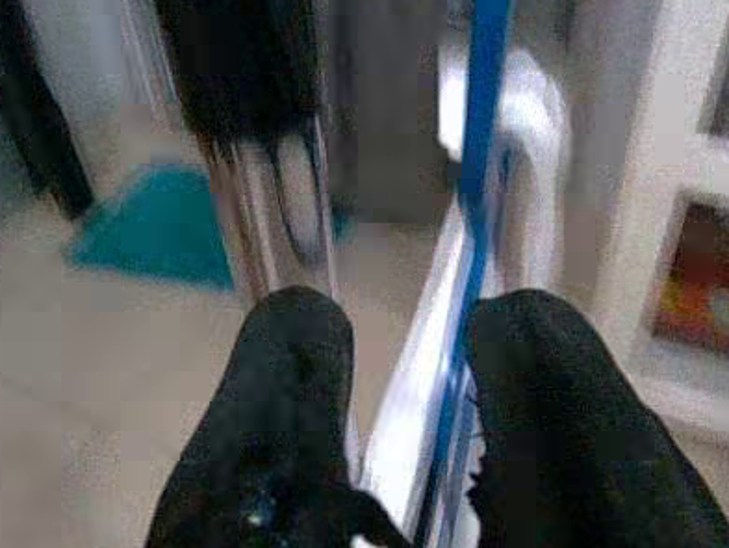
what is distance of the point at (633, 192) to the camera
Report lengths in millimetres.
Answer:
Approximately 784 mm.
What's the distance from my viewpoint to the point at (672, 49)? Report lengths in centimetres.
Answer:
Approximately 68.8 cm.
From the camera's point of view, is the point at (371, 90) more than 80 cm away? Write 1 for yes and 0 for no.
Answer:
1
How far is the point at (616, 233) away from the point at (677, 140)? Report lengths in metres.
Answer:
Approximately 0.129 m.
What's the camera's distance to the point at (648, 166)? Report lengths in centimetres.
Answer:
Approximately 75.9 cm.
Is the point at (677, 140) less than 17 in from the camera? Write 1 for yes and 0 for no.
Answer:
0
